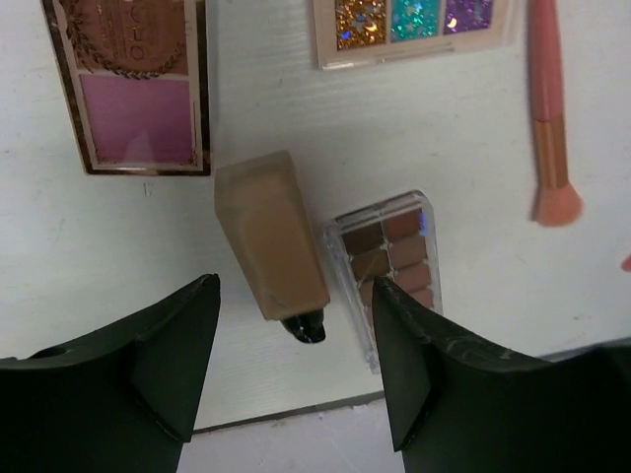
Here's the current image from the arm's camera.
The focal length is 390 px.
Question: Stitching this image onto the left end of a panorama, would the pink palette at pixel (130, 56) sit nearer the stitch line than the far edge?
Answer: No.

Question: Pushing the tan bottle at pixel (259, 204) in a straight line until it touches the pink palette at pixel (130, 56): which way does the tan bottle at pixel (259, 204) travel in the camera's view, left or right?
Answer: Left.

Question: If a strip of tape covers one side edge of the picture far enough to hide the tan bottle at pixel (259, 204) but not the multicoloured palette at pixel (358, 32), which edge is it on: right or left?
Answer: Left.

